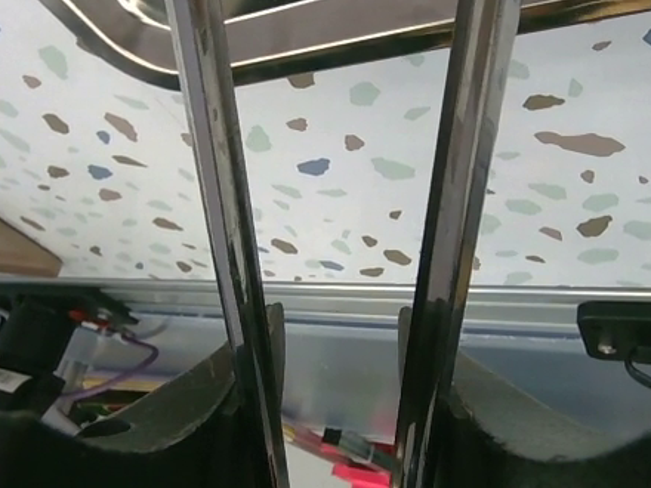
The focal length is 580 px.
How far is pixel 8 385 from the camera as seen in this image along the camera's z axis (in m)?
0.53

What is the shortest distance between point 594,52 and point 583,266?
14.4 cm

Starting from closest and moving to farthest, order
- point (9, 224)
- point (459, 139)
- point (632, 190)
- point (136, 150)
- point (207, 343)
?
point (459, 139), point (632, 190), point (136, 150), point (9, 224), point (207, 343)

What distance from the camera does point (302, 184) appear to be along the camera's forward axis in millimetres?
286

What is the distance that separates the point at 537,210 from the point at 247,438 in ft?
0.64

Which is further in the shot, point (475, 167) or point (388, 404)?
point (388, 404)

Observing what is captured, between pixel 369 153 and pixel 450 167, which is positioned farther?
pixel 369 153

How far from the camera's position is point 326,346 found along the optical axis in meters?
0.51

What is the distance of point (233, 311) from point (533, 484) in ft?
0.17

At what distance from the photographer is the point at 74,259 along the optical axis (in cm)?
48.3

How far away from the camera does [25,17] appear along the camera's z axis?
0.23 meters

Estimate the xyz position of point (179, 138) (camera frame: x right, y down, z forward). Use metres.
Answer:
(-0.068, -0.049, 0.275)

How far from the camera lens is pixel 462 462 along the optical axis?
76 mm

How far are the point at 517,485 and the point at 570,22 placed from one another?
0.14 m

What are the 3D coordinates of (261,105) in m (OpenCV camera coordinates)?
(-0.026, -0.056, 0.238)

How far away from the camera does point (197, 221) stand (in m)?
0.35

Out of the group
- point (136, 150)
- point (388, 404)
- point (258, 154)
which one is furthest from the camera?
point (388, 404)

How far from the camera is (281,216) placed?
0.32m

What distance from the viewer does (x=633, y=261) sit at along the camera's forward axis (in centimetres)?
27.3

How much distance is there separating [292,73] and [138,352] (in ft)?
1.98

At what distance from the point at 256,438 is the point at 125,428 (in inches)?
1.18

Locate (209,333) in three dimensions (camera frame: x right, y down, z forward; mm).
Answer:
(-112, 87, 569)

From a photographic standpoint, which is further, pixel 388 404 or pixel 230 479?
pixel 388 404
